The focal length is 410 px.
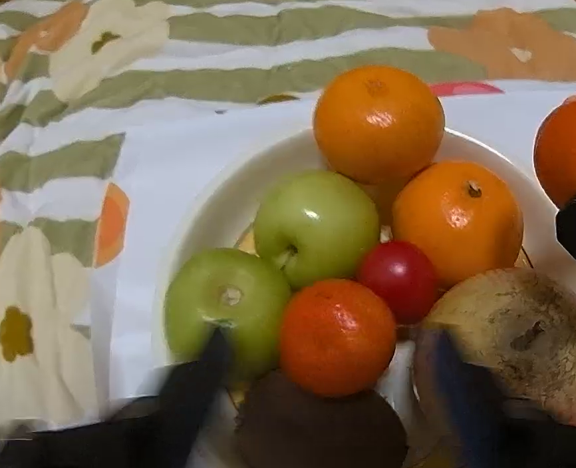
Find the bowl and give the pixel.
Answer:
(567,251)

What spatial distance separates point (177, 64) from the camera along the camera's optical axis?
0.59 m

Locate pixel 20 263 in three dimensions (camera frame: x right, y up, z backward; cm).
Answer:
(-35.8, -4.0, -46.2)

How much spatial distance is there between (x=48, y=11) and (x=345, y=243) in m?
1.04

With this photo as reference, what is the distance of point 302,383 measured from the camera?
13.1 centimetres

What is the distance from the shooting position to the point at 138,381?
18.4 cm

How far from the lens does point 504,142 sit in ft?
0.75

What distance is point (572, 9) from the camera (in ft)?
1.74

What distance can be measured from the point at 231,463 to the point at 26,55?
0.84 m

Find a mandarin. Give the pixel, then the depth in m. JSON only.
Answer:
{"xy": [337, 337], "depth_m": 0.125}

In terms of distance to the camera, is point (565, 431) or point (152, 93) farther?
point (152, 93)

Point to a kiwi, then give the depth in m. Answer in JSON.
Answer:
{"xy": [320, 437], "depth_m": 0.131}

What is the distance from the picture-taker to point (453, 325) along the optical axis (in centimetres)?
12.3

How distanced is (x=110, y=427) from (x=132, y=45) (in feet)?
2.23

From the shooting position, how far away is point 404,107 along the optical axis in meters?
0.16

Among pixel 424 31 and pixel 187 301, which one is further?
pixel 424 31

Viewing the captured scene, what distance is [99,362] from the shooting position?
18.6cm

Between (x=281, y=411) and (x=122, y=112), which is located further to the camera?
(x=122, y=112)

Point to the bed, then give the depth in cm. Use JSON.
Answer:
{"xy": [267, 17], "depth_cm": 61.8}

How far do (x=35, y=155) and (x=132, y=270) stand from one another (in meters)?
0.50

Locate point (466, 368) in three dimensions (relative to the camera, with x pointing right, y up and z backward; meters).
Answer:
(0.043, -0.033, -0.089)
